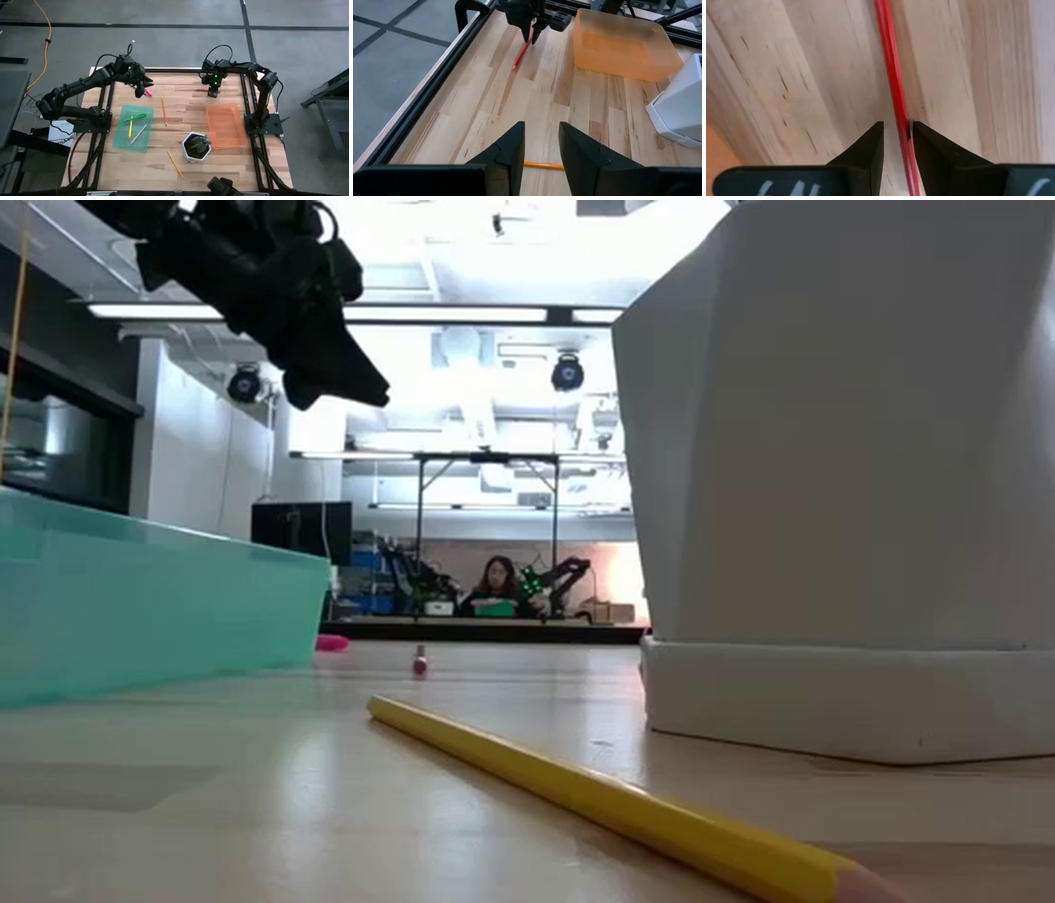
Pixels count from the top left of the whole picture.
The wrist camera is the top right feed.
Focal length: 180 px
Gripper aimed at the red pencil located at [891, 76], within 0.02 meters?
No.
